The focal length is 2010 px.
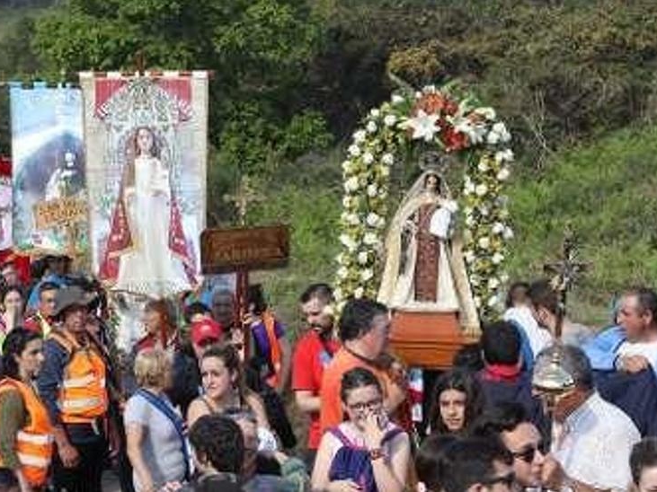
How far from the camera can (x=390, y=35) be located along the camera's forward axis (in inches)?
1682

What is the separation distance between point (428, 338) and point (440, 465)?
6882mm

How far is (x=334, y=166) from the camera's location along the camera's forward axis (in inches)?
1503

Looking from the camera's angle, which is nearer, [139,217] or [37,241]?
[139,217]

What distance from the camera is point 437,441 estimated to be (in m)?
7.39

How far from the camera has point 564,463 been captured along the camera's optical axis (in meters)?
7.89

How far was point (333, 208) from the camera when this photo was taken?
33.8m

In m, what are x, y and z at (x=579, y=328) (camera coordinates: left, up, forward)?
(-1.49, -0.49, 11.92)

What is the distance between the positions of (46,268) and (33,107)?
1725 millimetres

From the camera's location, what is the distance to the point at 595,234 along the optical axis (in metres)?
26.7

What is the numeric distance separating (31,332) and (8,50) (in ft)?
160

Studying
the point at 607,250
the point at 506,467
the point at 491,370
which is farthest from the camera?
the point at 607,250

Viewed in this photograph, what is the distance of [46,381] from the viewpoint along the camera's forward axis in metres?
11.2

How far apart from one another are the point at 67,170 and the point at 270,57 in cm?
2462

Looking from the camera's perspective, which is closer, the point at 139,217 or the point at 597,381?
the point at 597,381

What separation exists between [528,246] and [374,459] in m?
19.4

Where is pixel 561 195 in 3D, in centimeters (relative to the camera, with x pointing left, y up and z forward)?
(-340, 74, 2925)

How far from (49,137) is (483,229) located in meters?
6.06

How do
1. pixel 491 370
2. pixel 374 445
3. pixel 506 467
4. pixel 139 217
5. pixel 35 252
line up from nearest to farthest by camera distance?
1. pixel 506 467
2. pixel 374 445
3. pixel 491 370
4. pixel 139 217
5. pixel 35 252

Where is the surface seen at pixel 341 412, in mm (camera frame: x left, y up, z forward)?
(-61, -749, 9017)

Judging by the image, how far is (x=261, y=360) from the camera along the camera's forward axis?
42.8ft

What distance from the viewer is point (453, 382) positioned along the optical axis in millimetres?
8693

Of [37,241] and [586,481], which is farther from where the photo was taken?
[37,241]
